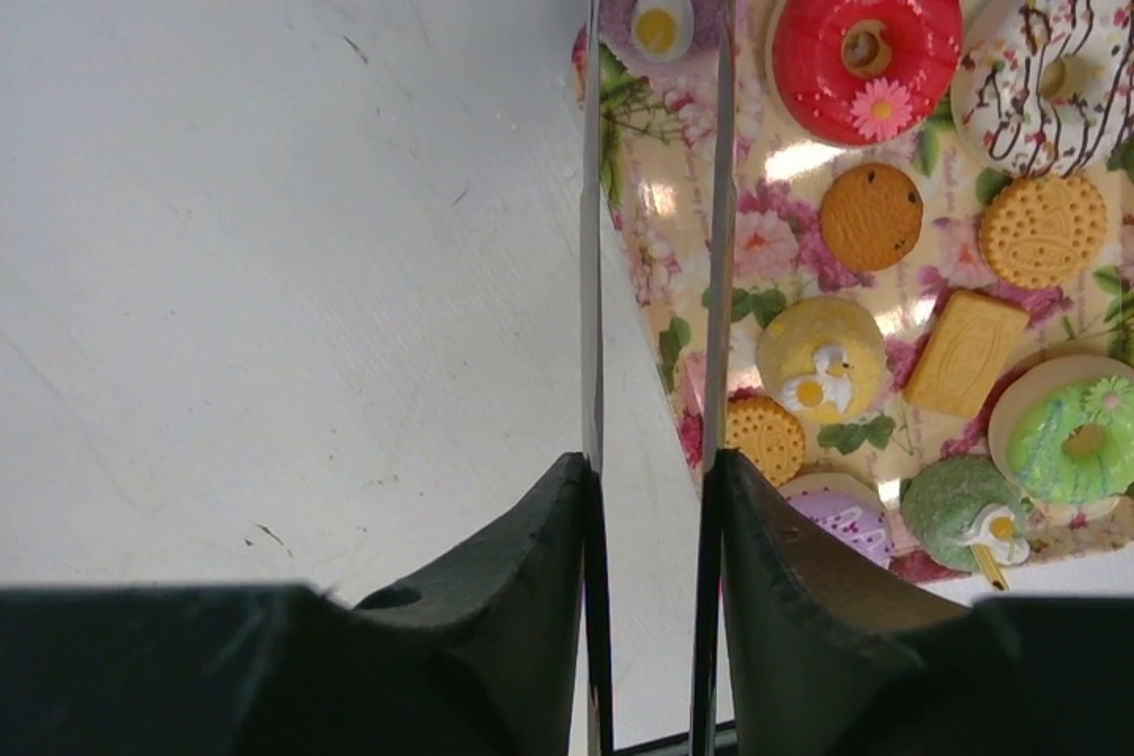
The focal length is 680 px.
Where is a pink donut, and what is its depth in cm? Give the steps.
Position in the image: (865, 54)
Edge pixels: (769, 73), (953, 73)
Apparent size = 953 − 769 = 184 px
Physical size ≈ 6.3 cm
Depth = focal length × physical size / apparent size = 680 × 6.3 / 184 = 23.3 cm
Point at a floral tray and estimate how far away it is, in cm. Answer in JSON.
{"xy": [1096, 315], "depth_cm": 29.7}
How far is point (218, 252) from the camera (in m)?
0.313
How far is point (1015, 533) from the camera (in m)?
0.307
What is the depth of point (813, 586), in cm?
7.6
